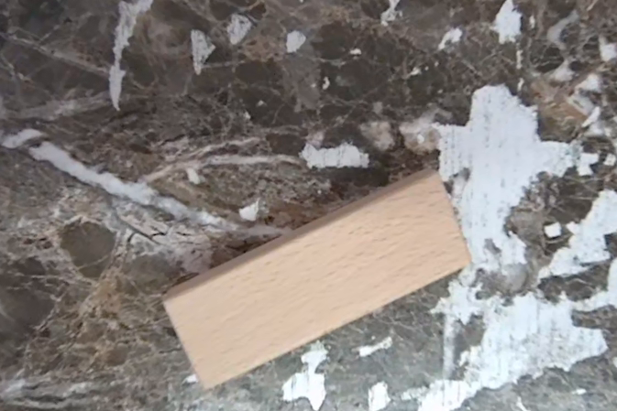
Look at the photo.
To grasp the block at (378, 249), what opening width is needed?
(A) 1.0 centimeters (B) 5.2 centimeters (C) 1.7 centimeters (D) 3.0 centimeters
(D)
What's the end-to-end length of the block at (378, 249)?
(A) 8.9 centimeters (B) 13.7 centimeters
(A)
